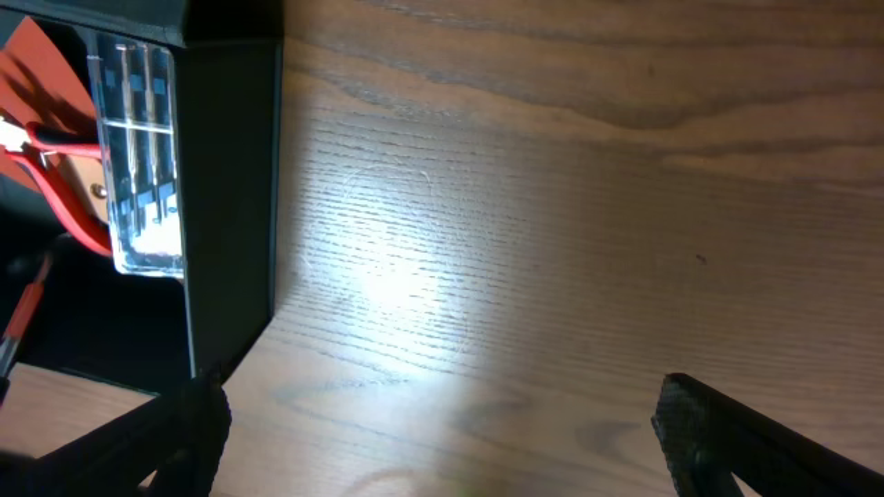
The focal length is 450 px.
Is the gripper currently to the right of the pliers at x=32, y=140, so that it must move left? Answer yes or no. Yes
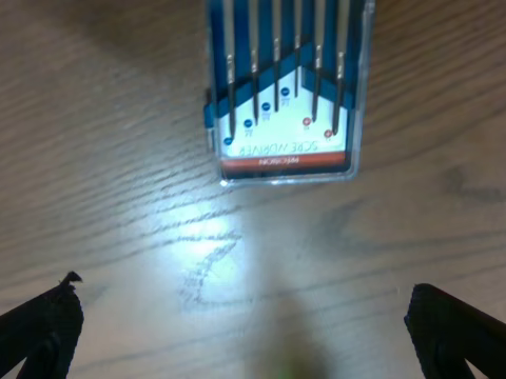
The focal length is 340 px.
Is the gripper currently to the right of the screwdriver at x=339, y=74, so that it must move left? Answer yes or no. No
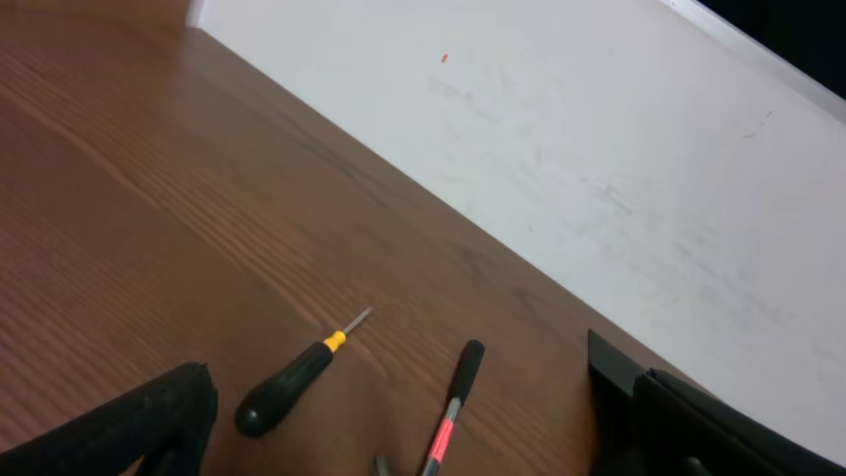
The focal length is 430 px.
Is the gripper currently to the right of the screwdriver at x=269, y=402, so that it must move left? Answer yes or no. Yes
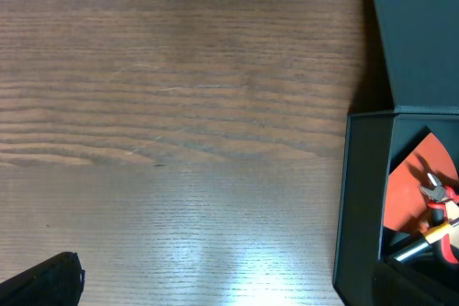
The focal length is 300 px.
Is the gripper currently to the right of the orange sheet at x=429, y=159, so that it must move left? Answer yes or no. No
